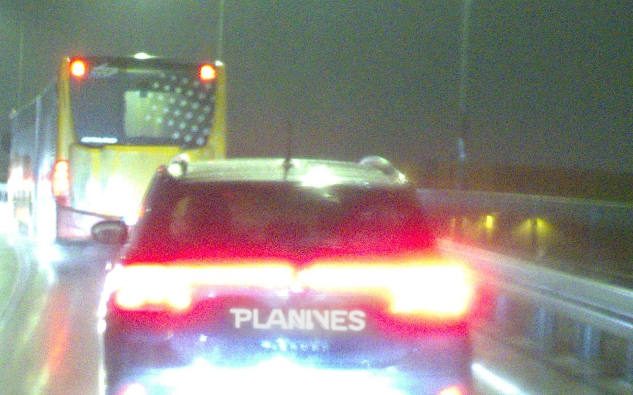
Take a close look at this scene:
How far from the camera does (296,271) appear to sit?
632 cm

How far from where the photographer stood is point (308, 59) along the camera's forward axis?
6312mm

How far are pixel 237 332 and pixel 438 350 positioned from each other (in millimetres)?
830

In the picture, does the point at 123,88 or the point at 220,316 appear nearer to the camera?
the point at 220,316

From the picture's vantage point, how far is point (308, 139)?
641cm

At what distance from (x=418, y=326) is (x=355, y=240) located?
43 centimetres

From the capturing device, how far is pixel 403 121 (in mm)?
6453

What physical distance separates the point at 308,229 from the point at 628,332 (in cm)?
401

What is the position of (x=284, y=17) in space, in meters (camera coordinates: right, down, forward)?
(-0.13, -0.72, 6.32)

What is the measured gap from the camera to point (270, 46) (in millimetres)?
6360

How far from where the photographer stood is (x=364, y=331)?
20.8 feet

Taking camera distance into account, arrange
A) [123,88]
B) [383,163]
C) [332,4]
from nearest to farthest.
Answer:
[332,4] < [383,163] < [123,88]

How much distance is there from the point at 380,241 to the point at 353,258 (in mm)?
127

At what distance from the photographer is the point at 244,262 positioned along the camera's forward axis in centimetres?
633

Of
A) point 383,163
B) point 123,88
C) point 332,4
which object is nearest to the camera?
point 332,4

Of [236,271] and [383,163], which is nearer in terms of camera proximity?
[236,271]

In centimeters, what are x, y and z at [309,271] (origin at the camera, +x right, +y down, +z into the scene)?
(-3, 29, 630)

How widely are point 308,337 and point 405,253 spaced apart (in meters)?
0.52

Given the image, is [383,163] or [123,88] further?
[123,88]

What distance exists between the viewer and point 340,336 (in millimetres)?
6321

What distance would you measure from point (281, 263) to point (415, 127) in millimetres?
781

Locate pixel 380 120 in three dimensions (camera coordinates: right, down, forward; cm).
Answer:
(26, -31, 644)

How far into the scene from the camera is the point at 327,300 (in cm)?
637
